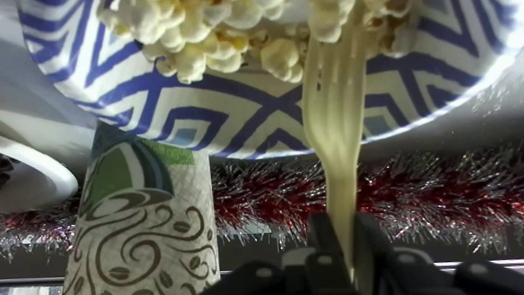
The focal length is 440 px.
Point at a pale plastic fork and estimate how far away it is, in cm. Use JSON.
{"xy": [336, 60], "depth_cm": 16.1}
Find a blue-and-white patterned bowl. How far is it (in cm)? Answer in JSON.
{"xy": [228, 115], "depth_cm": 19.9}
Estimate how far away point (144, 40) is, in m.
0.147
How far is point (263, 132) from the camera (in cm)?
20.4
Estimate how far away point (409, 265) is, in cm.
12.4
